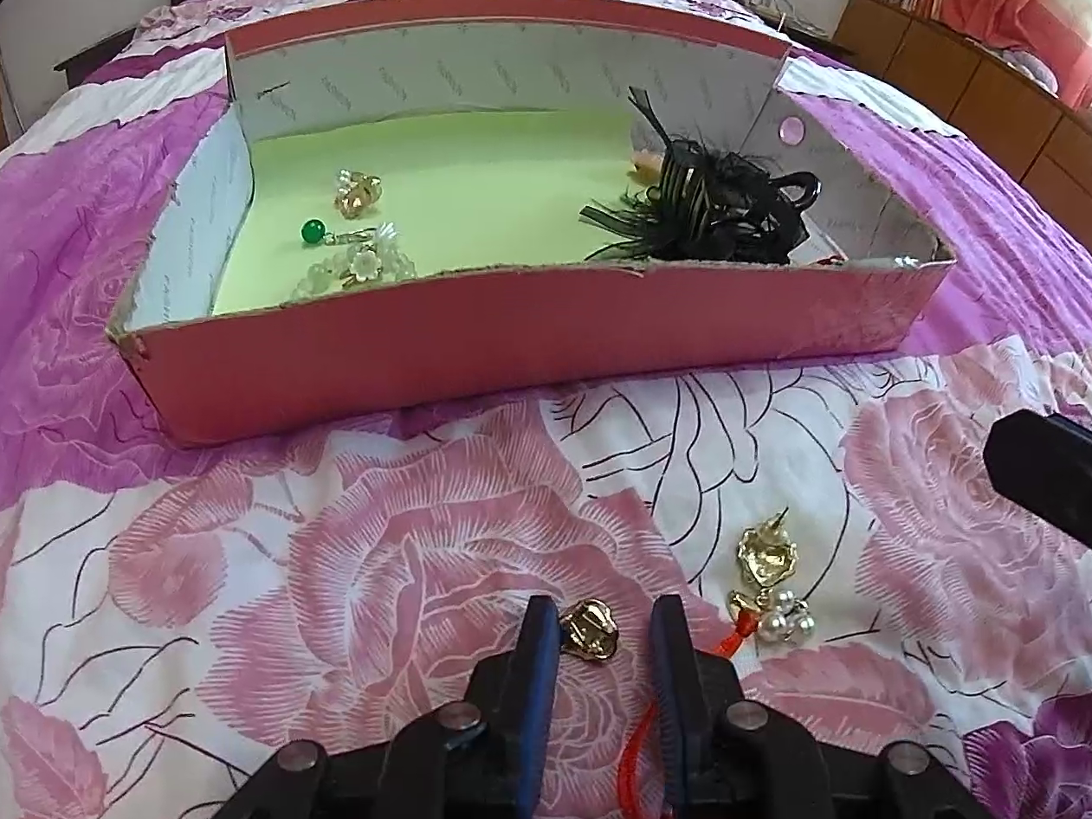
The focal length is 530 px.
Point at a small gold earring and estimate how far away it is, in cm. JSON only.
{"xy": [595, 630], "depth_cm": 11.8}
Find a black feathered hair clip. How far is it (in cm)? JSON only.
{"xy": [714, 193], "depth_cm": 15.7}
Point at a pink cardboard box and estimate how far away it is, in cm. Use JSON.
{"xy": [524, 340], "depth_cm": 12.7}
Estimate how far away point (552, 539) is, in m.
0.128
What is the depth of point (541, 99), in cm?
20.7
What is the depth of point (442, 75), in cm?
17.9
